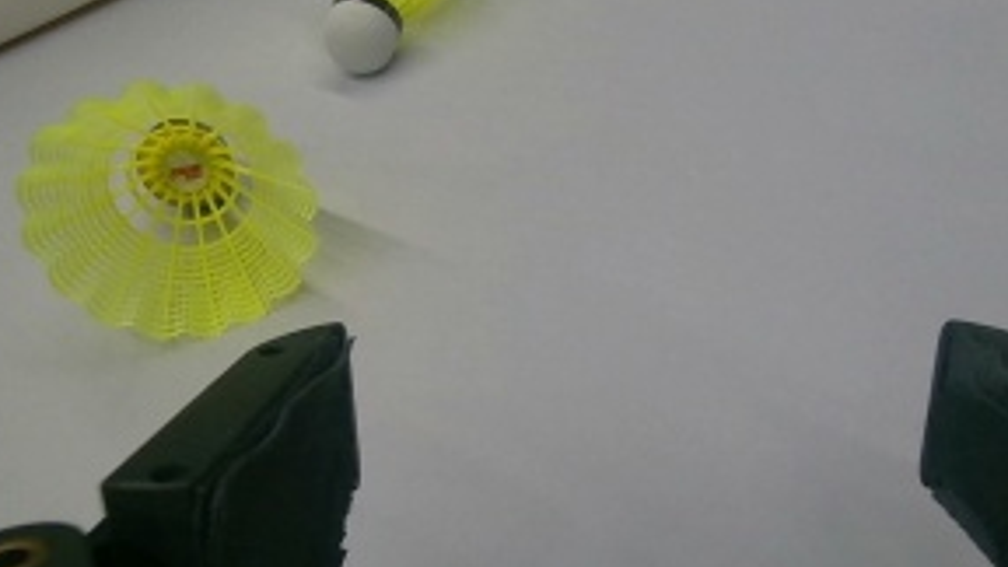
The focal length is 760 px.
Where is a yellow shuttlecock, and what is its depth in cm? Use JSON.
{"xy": [162, 187], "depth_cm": 20.9}
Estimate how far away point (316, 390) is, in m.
0.08
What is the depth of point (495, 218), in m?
0.22
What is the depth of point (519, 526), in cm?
15.2
